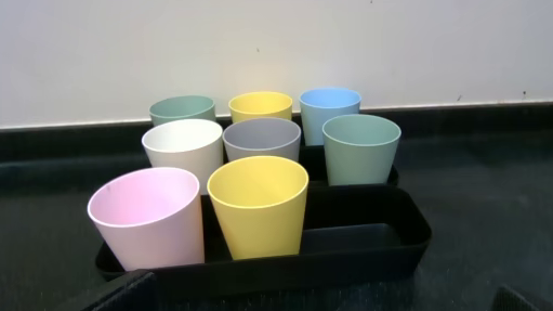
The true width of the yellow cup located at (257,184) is 6.3 cm.
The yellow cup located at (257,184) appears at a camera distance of 29.5 cm.
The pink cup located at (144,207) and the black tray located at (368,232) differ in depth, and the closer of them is the pink cup.
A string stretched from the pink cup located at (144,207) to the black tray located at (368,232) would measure 20.0 cm.
